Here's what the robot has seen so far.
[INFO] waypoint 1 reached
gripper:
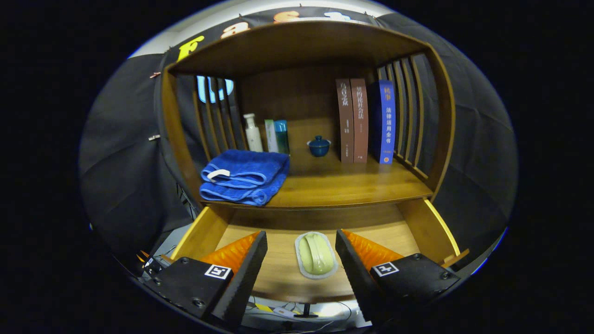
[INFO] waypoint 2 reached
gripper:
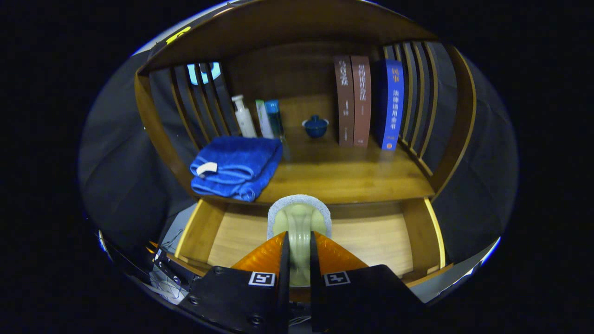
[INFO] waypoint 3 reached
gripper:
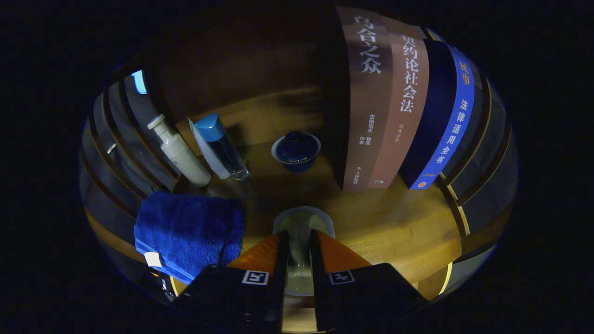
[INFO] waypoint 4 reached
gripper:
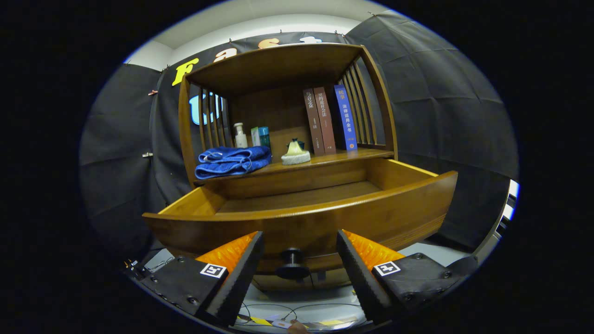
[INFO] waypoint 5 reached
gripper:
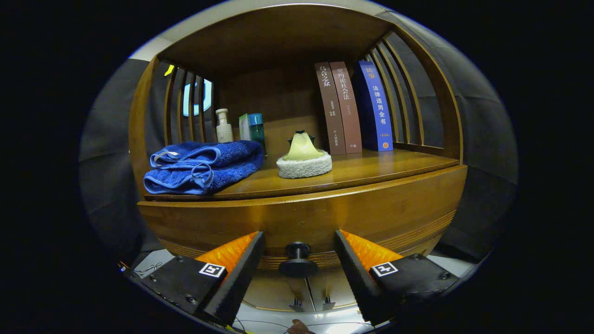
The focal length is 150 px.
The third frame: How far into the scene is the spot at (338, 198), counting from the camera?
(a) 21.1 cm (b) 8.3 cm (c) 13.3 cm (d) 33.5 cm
(a) 21.1 cm
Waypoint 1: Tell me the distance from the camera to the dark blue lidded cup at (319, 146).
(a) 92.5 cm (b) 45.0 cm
(b) 45.0 cm
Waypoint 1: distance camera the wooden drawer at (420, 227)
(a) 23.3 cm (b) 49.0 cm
(a) 23.3 cm
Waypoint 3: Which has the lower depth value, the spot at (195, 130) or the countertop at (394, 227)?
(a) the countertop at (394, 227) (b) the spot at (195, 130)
(a) the countertop at (394, 227)
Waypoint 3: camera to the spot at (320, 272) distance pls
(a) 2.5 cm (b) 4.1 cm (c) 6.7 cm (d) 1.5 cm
(c) 6.7 cm
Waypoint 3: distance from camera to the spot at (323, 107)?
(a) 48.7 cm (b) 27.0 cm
(b) 27.0 cm
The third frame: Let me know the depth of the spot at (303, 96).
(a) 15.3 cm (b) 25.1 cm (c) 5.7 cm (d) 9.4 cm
(b) 25.1 cm
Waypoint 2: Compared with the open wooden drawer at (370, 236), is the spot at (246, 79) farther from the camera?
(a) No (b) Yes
(b) Yes
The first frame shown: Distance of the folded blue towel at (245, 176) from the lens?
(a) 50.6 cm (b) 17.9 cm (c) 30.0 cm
(c) 30.0 cm
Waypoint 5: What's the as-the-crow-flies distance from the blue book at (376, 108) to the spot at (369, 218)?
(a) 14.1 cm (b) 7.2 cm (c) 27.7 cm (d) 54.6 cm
(c) 27.7 cm
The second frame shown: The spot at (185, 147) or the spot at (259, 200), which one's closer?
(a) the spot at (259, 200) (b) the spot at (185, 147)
(a) the spot at (259, 200)
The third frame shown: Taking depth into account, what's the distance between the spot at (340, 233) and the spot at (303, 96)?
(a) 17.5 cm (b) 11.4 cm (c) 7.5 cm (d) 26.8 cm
(d) 26.8 cm
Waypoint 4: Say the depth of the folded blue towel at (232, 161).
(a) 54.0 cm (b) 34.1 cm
(b) 34.1 cm
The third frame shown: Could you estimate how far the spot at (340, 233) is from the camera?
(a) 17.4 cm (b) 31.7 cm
(a) 17.4 cm
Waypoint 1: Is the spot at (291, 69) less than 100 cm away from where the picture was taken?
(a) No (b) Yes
(b) Yes
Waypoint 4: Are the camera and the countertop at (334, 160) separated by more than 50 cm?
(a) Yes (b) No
(b) No
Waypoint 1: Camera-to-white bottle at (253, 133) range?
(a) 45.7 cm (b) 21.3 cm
(a) 45.7 cm
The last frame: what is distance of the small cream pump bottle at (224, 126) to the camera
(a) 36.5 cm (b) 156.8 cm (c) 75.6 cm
(a) 36.5 cm
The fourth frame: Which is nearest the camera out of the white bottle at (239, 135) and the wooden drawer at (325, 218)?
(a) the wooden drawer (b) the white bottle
(a) the wooden drawer
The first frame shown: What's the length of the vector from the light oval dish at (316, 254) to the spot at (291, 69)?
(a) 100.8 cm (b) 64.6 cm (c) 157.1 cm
(b) 64.6 cm
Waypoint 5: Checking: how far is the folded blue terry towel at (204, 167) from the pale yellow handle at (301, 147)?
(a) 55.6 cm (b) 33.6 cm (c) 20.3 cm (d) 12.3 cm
(d) 12.3 cm
